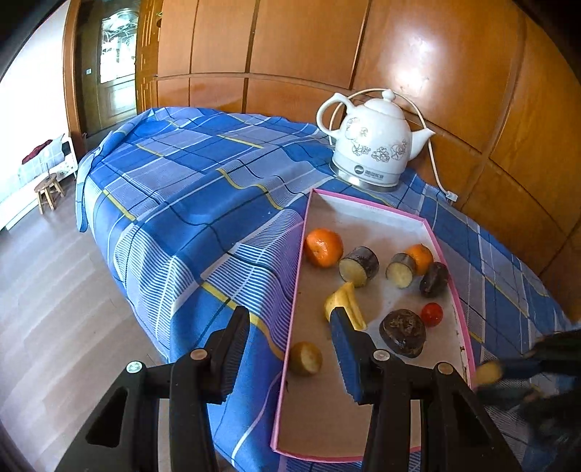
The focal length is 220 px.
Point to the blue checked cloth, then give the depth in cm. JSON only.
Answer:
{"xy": [189, 189], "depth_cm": 29.3}

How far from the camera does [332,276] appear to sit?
233 millimetres

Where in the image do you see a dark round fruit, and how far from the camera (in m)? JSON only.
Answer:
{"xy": [403, 332], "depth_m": 0.168}

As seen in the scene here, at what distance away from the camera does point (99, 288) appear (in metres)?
0.734

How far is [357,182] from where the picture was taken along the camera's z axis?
39.5 cm

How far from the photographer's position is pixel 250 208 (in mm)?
280

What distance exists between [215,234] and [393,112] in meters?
0.367

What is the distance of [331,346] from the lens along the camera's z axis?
0.591ft

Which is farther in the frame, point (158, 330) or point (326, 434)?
point (158, 330)

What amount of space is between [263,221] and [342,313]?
0.200 metres

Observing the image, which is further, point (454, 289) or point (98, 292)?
point (98, 292)

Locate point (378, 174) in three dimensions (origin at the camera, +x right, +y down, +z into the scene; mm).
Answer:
(165, -145, 372)

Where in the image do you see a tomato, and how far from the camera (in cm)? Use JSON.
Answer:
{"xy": [432, 314], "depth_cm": 19.0}

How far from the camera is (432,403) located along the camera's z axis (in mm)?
52

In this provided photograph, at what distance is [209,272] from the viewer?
217mm

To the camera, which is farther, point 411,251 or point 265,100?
point 265,100

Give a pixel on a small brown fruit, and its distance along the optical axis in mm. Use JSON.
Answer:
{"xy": [306, 358], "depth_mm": 148}

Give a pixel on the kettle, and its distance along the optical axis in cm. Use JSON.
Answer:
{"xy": [370, 145], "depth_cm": 33.8}

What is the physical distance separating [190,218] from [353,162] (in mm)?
296

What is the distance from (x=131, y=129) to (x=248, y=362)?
727mm

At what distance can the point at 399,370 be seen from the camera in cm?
6.5

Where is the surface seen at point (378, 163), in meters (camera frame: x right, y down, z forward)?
(0.161, -0.161, 0.353)
